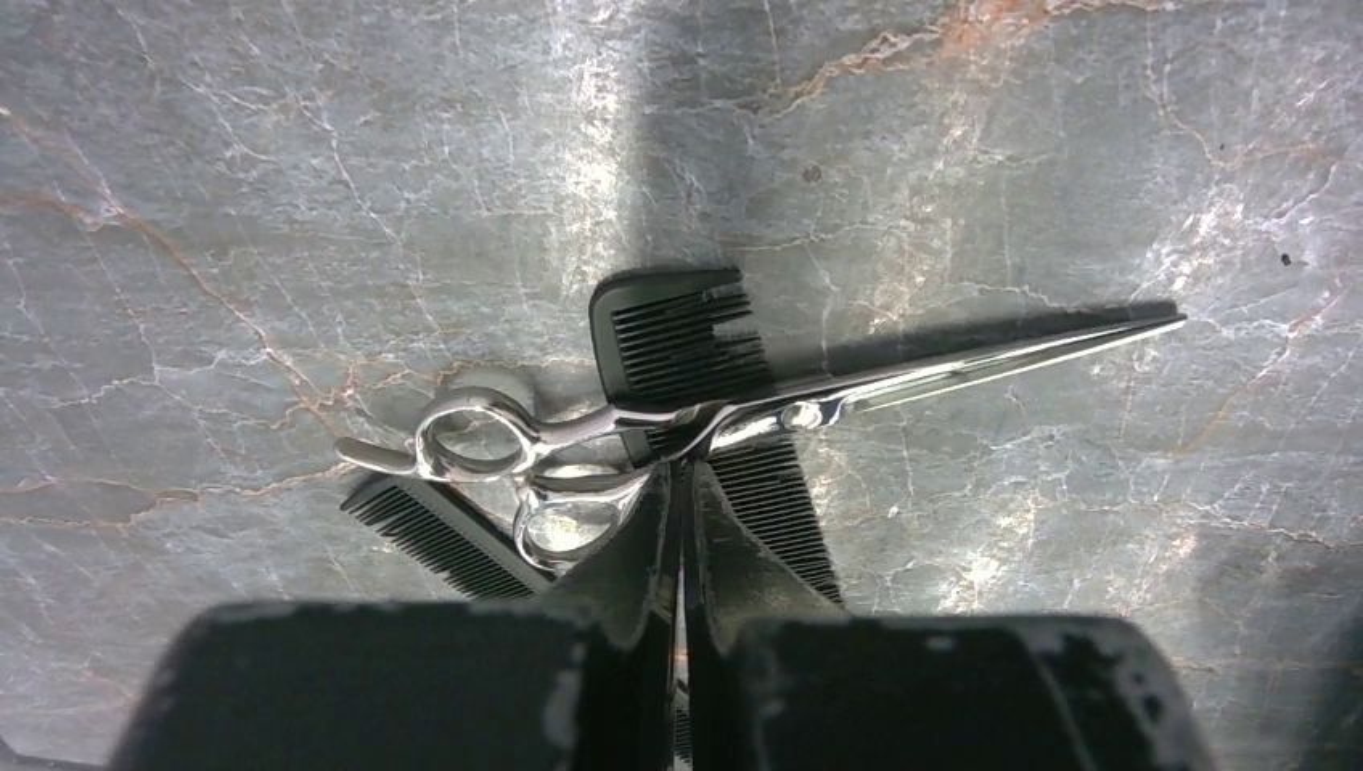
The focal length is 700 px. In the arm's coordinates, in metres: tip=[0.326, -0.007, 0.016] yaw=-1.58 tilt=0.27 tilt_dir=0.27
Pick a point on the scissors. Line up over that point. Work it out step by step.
Scissors: at (725, 424)
Where the gripper would land: (686, 451)
Gap right in the picture ≈ 0.008 m
Gap up in the picture ≈ 0.012 m
Picture right, in the arm's axes = (cos(yaw), sin(yaw)) = (cos(-1.58), sin(-1.58)) = (-0.009, -1.000)
Picture up, in the arm's axes = (-sin(yaw), cos(yaw)) = (1.000, -0.009)
Move = gap right × picture right + gap up × picture up = 0.008 × (-0.009, -1.000) + 0.012 × (1.000, -0.009) = (0.012, -0.008) m
Goal = tip + move = (0.326, -0.007) + (0.012, -0.008) = (0.338, -0.015) m
Distance to move = √(0.012² + (-0.008)²) = 0.014 m
Lined up before the move (within 0.02 m)? 0.014 < 0.02, so yes
